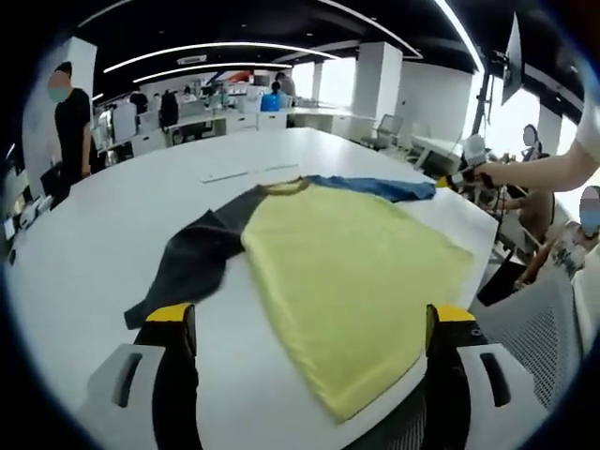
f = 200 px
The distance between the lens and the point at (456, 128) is 321.7 centimeters.
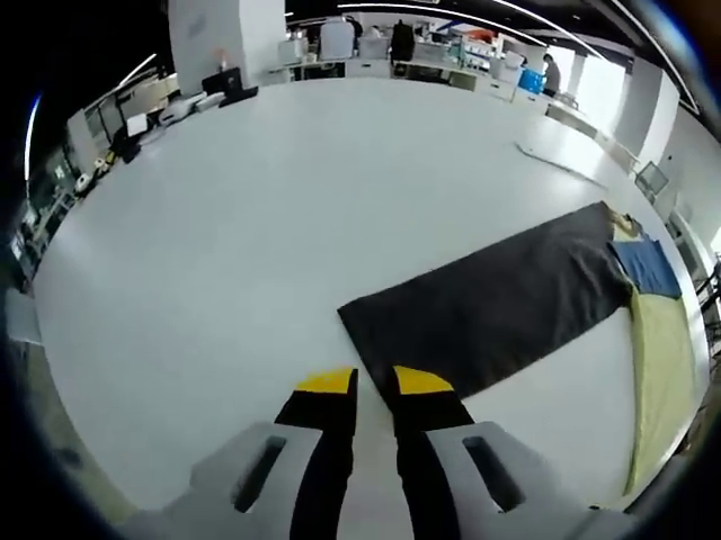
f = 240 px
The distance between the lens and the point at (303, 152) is 29.7 centimeters.
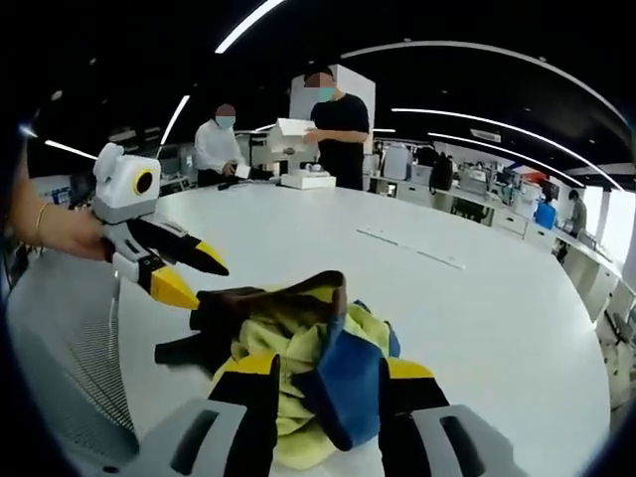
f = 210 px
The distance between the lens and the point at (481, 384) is 15.1 centimeters.
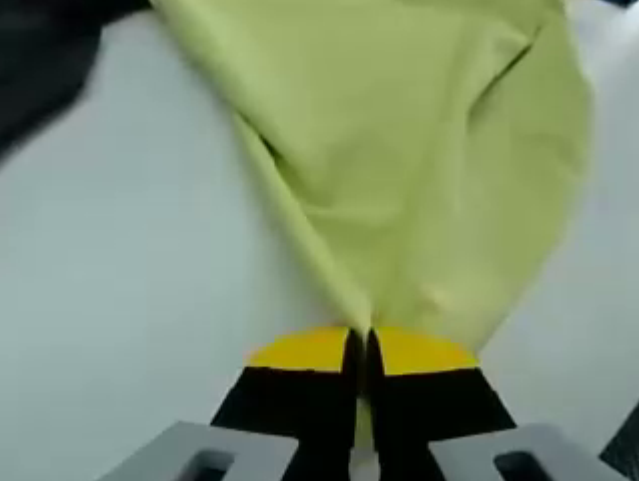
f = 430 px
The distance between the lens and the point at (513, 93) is 20.7 centimeters.
